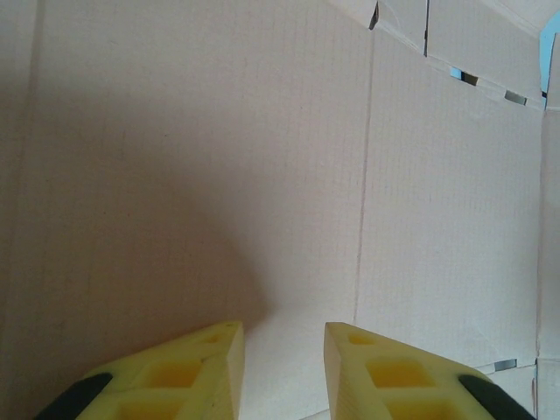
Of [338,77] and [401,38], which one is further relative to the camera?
[401,38]

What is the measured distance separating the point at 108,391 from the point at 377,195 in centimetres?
10.5

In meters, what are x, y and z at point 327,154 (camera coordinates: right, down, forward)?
(0.016, -0.019, 0.114)

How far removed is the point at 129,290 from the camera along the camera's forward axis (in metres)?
0.08

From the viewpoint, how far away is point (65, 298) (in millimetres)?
70

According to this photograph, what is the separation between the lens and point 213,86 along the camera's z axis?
0.09 meters

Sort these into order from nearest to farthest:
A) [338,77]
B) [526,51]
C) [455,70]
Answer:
1. [338,77]
2. [455,70]
3. [526,51]

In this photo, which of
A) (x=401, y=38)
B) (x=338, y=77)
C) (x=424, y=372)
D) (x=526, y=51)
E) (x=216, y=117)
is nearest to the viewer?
(x=424, y=372)

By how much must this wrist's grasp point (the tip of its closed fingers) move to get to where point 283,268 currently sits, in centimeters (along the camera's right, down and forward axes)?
(0.0, -1.8, 0.9)

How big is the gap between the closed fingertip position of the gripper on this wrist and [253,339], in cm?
1.0

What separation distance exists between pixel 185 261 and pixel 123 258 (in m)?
0.01

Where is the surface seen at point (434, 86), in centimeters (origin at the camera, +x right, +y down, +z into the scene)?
(7.1, -5.7, 15.6)

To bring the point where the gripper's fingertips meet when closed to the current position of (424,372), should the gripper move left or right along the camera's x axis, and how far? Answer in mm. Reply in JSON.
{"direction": "right", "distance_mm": 27}

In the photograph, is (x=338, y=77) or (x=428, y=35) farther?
(x=428, y=35)

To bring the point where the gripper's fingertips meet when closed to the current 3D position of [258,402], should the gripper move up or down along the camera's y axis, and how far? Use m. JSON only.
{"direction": "down", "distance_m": 0.021}

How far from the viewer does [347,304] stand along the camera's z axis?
0.395 feet

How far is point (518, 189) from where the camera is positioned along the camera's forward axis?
206mm

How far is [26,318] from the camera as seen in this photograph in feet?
0.22

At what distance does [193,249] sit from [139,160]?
2.5cm

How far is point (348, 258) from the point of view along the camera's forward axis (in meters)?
0.12

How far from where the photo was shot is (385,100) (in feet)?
0.44

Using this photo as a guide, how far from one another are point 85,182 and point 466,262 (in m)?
0.17

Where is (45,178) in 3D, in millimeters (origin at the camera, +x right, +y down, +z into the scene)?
(-46, -7, 67)

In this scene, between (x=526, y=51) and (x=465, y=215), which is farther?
(x=526, y=51)

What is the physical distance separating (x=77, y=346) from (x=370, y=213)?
0.10m

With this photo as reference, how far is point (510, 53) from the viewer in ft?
0.67

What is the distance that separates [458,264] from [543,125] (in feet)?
0.45
